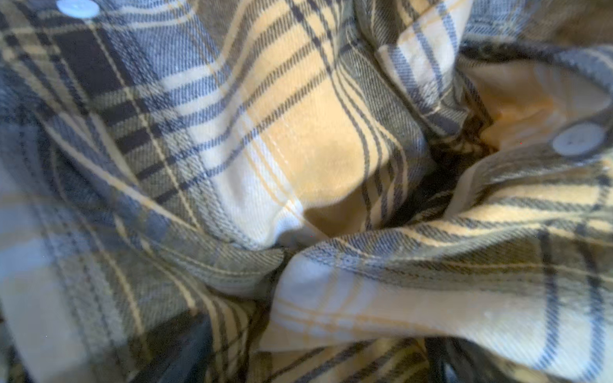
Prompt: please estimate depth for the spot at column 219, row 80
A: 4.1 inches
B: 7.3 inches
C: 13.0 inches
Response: A

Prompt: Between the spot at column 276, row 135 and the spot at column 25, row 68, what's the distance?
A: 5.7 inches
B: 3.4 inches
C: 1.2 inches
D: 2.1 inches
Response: B

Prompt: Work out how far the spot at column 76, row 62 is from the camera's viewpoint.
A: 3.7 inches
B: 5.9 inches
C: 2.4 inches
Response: A

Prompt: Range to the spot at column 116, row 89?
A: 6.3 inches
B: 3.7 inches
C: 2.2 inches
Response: B

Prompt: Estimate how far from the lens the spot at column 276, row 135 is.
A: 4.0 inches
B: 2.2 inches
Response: A

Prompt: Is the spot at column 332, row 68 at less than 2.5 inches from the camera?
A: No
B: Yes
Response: A

